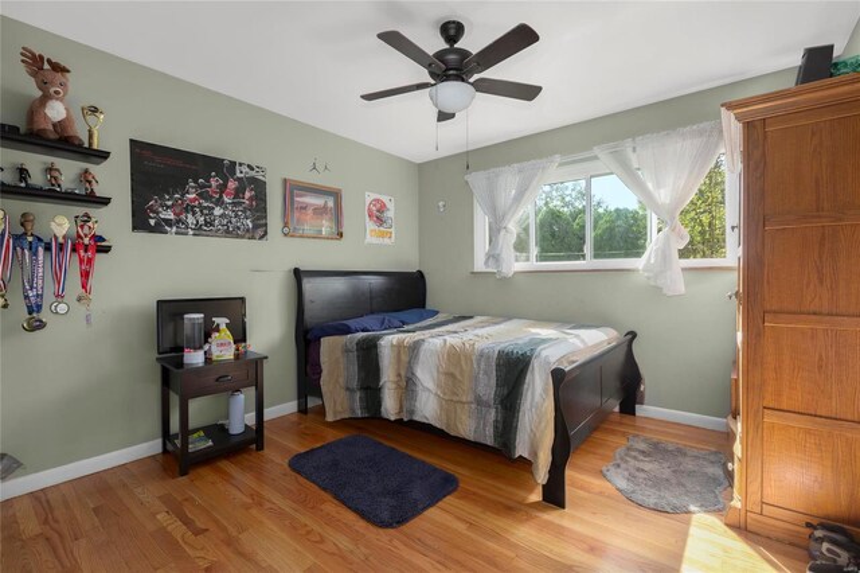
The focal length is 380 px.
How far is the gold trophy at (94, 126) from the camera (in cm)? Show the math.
Opposite edges: (91, 105), (99, 149)
Actual span: about 25.8 cm
Span in pixels = sqrt((99 - 91)^2 + (149 - 105)^2) = 45 px
Distance from the camera = focal length * actual span / span in pixels = 380 * 25.8 / 45 = 217.9 cm
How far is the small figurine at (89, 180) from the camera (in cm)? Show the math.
Opposite edges: (85, 167), (94, 195)
Actual span: about 17.2 cm
Span in pixels = sqrt((94 - 85)^2 + (195 - 167)^2) = 29 px
Distance from the camera = focal length * actual span / span in pixels = 380 * 17.2 / 29 = 225.4 cm
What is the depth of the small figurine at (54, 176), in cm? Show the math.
Opposite edges: (52, 161), (56, 190)
Actual span: about 16.0 cm
Span in pixels = sqrt((56 - 52)^2 + (190 - 161)^2) = 29 px
Distance from the camera = focal length * actual span / span in pixels = 380 * 16.0 / 29 = 209.7 cm
